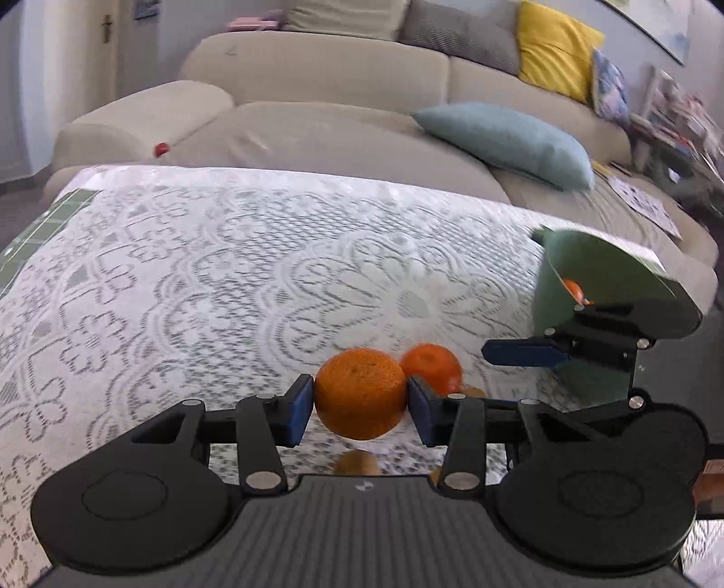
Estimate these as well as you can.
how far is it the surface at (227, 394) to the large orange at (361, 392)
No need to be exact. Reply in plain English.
Best guess: 0.11 m.
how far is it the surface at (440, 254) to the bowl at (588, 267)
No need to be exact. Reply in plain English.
Best guess: 0.17 m.
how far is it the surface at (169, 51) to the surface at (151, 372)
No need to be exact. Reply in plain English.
Best guess: 1.55 m.
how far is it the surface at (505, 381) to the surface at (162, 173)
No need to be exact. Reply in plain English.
Best guess: 0.55 m.
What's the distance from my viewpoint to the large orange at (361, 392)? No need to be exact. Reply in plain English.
Looks like 0.14 m.
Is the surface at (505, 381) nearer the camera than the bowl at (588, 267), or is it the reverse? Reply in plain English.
It looks like the surface at (505, 381) is nearer.
